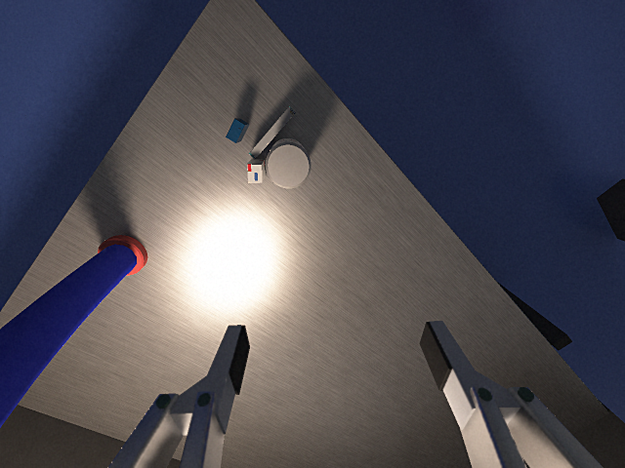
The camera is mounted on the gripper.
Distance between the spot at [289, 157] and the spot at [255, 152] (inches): 3.5 in
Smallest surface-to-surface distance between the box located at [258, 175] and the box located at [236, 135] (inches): 1.5 in
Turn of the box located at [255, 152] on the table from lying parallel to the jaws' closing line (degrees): 44 degrees
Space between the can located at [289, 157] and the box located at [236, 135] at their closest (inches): 2.1 in
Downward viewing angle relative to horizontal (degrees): 66 degrees
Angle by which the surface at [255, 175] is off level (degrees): 0 degrees
